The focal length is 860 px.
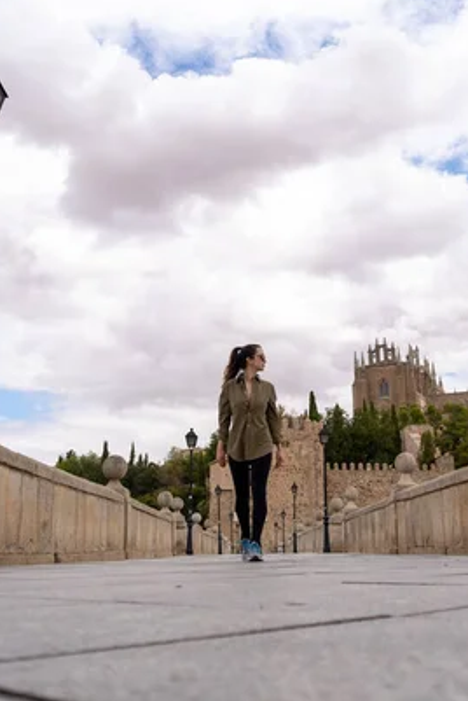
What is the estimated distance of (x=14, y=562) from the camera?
8.69 meters

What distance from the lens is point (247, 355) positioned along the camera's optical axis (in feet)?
22.0

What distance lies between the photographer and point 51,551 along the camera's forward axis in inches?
400

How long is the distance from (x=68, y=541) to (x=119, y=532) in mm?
3959

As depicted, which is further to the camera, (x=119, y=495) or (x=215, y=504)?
(x=215, y=504)

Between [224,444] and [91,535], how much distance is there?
6.31 m

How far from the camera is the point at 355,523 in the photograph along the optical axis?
2273cm

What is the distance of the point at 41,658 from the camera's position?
1.31 metres

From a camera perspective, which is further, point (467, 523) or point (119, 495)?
point (119, 495)

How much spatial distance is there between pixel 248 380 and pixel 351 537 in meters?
18.2

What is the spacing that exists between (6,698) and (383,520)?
16339 mm

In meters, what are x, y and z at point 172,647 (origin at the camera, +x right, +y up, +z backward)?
(-0.10, -0.46, -1.39)

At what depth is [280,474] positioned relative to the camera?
219ft

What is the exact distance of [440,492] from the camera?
38.6 feet

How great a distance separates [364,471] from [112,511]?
5525 centimetres

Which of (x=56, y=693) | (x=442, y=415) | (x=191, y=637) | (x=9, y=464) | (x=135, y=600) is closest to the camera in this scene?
(x=56, y=693)

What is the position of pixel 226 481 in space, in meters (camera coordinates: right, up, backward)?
(-0.57, -9.87, -65.92)

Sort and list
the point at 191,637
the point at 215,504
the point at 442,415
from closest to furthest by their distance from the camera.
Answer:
the point at 191,637 < the point at 215,504 < the point at 442,415

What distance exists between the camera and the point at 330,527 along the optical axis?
1169 inches

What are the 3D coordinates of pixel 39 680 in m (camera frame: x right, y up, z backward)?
(-0.24, -0.41, -1.10)

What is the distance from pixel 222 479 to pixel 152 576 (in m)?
62.0

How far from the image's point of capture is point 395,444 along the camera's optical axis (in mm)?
77195

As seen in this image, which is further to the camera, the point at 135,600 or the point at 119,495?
the point at 119,495
